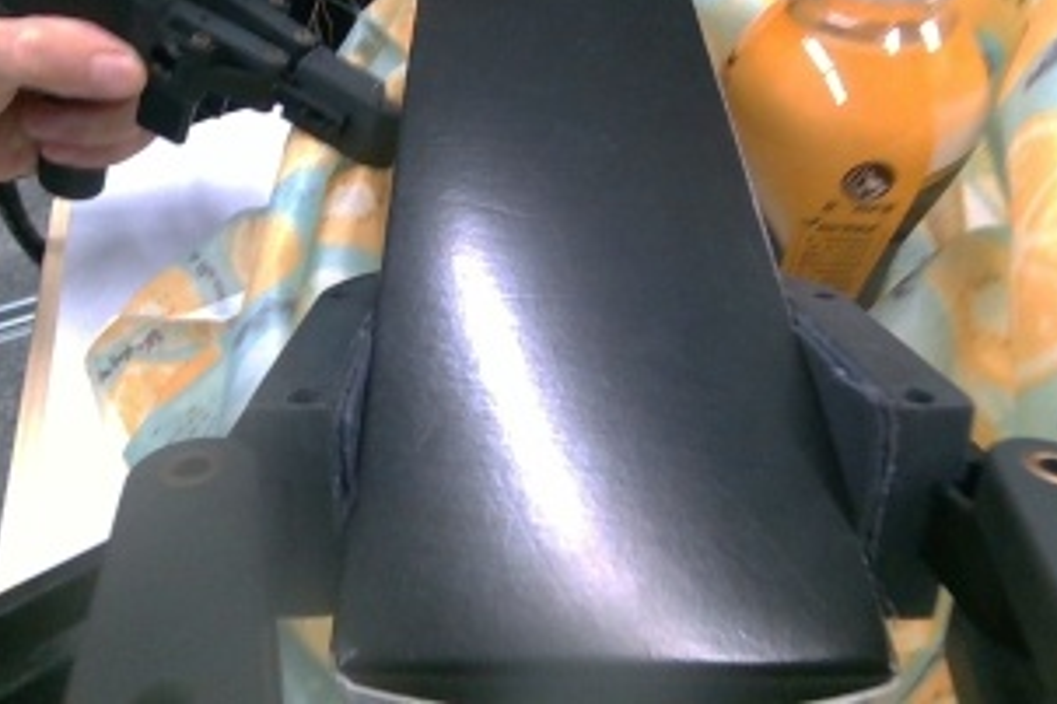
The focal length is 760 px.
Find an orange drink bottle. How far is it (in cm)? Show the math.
Position in the image: (855, 71)
Opposite edges: (773, 7), (981, 123)
Span in pixels = sqrt((981 - 773)**2 + (123 - 7)**2) = 238 px
Actual span ~ 5.1 cm
Depth = focal length * actual span / span in pixels = 760 * 5.1 / 238 = 16.3 cm
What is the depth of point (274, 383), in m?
0.075
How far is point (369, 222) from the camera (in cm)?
24.7
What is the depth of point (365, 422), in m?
0.079
